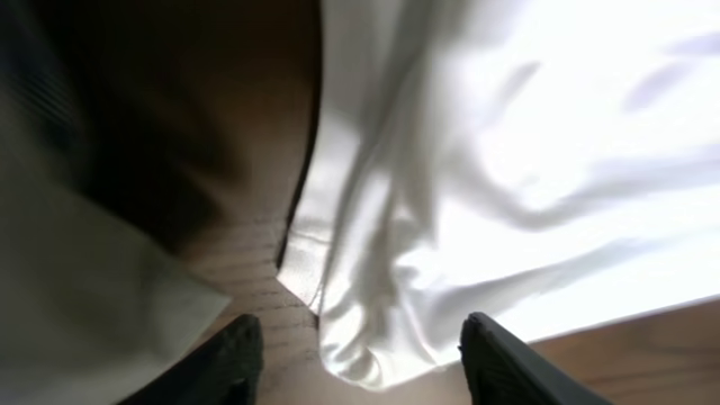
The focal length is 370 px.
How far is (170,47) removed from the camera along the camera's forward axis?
11.2 cm

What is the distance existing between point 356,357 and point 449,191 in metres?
0.089

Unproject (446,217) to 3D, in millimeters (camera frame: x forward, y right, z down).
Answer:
(151, 34, 6)

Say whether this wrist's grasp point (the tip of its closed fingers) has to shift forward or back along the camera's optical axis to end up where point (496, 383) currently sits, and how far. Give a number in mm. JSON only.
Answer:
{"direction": "back", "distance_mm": 21}

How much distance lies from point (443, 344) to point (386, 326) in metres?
0.033

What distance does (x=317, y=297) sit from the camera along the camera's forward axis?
0.155m

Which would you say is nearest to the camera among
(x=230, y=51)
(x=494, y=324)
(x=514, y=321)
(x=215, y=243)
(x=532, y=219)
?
(x=494, y=324)

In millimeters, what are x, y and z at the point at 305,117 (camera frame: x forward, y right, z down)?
(127, -20, -30)

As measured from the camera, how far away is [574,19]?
0.416 ft

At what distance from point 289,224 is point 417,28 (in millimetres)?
83

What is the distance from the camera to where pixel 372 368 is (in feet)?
0.576

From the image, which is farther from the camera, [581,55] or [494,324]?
[581,55]

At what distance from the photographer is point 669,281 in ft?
0.617

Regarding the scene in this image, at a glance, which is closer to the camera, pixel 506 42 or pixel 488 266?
pixel 506 42

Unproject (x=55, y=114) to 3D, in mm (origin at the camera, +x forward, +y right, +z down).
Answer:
(112, -95, -27)

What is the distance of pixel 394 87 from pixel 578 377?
0.194m

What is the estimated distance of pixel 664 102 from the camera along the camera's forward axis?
0.148 meters

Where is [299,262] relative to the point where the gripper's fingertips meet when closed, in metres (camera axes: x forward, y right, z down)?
(0.052, -0.024, -0.010)

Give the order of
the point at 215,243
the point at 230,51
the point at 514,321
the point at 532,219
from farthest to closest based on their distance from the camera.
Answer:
the point at 514,321
the point at 532,219
the point at 215,243
the point at 230,51

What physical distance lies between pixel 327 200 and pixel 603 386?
202 millimetres

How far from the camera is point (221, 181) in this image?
0.427ft

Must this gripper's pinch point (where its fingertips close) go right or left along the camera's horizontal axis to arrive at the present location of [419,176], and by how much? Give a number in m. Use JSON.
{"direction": "right", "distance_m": 0.023}

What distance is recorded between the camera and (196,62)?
115mm

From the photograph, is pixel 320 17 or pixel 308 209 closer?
pixel 320 17

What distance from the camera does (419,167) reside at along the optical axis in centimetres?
14.1

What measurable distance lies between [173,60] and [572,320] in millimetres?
210

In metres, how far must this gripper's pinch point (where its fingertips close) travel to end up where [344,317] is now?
0.069
